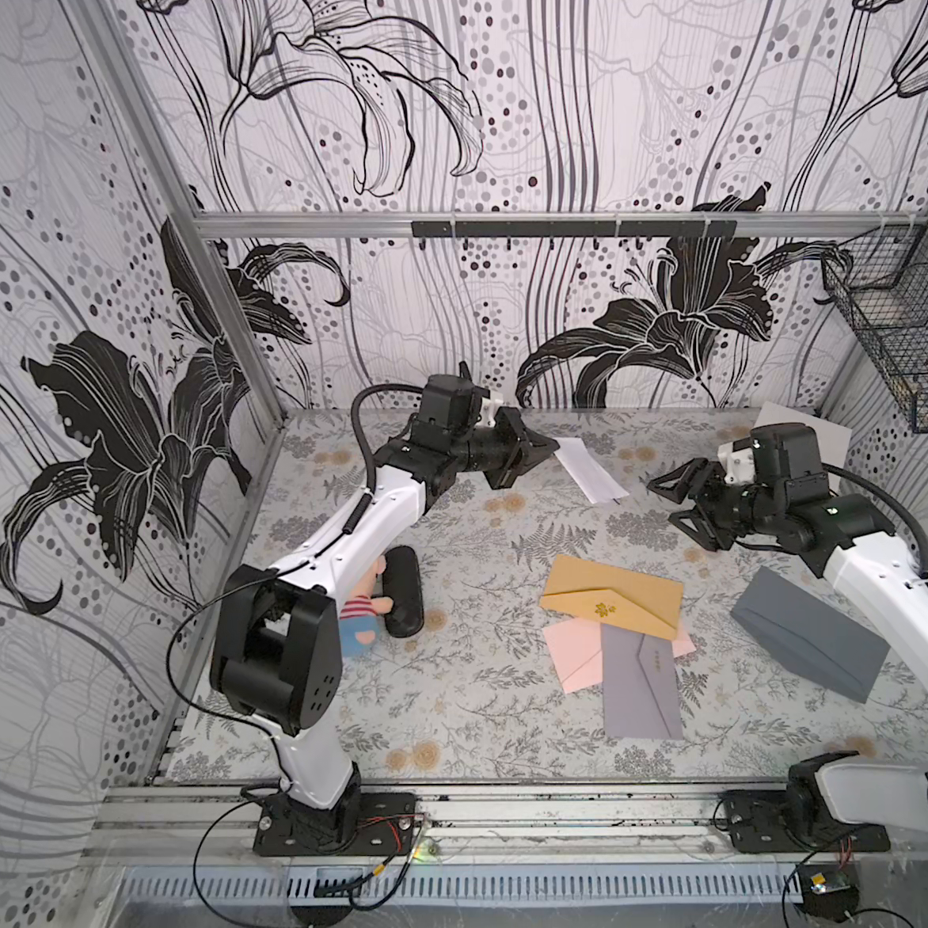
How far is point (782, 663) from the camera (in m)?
0.872
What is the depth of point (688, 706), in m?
0.851
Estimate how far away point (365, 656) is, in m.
0.899
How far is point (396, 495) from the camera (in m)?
0.589
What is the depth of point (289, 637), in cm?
45.9
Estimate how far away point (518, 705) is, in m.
0.852
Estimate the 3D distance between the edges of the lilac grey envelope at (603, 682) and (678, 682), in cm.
11.3
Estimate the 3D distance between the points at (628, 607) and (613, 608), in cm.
2.5
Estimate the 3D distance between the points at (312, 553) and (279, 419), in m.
0.834
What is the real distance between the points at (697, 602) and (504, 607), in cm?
31.8
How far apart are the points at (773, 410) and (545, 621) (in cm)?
55.2
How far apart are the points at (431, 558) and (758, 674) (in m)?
0.557
